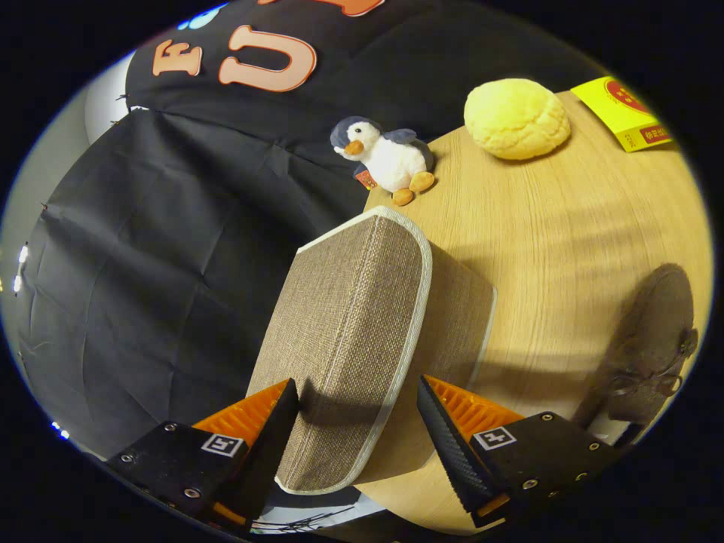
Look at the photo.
Depth estimate for the storage box seen at (x=363, y=331), please.
Answer:
The storage box seen at (x=363, y=331) is at a depth of 13.9 cm.
Between the worktop seen at (x=544, y=226) and point (x=459, y=120), what's closest to the camera?
Answer:
Of the two, the worktop seen at (x=544, y=226) and point (x=459, y=120), the one nearest the camera is the worktop seen at (x=544, y=226).
What's the distance from my viewpoint to point (x=311, y=190)?
Answer:
Seen from the camera, point (x=311, y=190) lies at a depth of 90.7 cm.
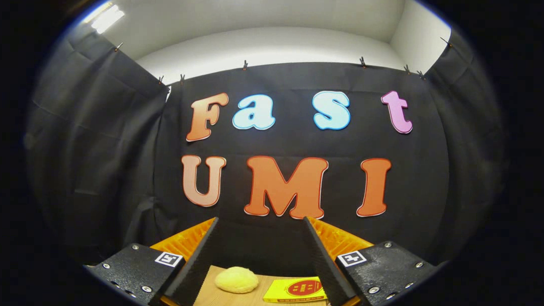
Depth estimate for point (x=128, y=173), please.
Answer:
Point (x=128, y=173) is at a depth of 79.1 cm.
Between point (x=331, y=90) and point (x=236, y=79), what's closest to the camera?
Answer:
Of the two, point (x=331, y=90) and point (x=236, y=79), the one nearest the camera is point (x=331, y=90).
What's the distance from my viewpoint to point (x=250, y=177)?
Answer:
Seen from the camera, point (x=250, y=177) lies at a depth of 79.0 cm.
